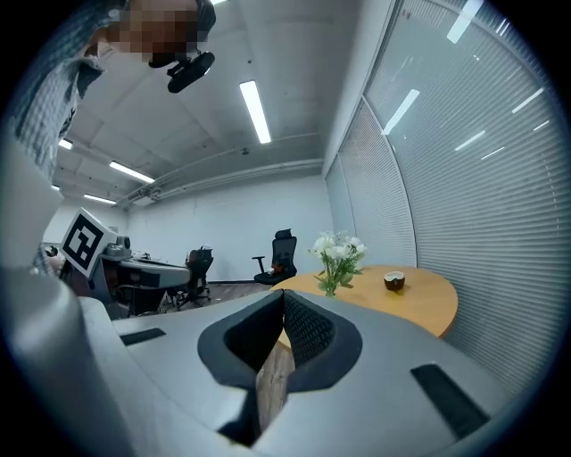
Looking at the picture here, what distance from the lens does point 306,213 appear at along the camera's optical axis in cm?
312.9

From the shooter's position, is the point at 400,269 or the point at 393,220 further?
the point at 393,220

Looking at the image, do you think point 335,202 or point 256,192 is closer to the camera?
point 335,202

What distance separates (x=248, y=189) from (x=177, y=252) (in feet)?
9.449

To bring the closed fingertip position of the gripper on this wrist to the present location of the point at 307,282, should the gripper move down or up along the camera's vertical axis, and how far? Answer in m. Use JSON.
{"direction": "down", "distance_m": 0.331}

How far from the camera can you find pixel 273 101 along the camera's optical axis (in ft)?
6.640

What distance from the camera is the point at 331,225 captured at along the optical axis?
2996 millimetres

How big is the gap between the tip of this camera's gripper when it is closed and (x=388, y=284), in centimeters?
67.3

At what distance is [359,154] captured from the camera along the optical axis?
1.396 meters

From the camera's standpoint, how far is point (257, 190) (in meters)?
3.360

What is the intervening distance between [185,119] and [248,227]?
2878 mm

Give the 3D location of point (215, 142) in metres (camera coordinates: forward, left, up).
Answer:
(2.908, 1.794, 2.137)

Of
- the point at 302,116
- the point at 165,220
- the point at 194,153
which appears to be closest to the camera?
the point at 302,116

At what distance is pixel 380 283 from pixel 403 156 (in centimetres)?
92.7

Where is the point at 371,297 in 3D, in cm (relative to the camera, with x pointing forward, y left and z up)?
(49.7, -38.1, -31.8)

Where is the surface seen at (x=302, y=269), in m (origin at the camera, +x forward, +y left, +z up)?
(2.979, -0.395, -0.989)

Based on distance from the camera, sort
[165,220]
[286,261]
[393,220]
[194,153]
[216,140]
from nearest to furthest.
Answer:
[393,220]
[286,261]
[216,140]
[194,153]
[165,220]

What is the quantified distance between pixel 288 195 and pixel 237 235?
1611 mm

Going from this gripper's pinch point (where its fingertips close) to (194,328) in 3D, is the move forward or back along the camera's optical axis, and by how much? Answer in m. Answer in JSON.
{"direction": "back", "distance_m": 0.057}

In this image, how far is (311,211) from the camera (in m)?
3.115

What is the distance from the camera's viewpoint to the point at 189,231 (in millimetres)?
3434

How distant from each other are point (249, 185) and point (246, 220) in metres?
0.953

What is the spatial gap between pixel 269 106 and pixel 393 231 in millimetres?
2941

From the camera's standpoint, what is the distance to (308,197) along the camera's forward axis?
3.177 meters

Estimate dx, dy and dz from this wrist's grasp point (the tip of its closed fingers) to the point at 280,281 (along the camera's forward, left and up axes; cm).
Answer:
(159.7, 5.9, -68.4)

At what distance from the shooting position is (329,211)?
305.3 centimetres
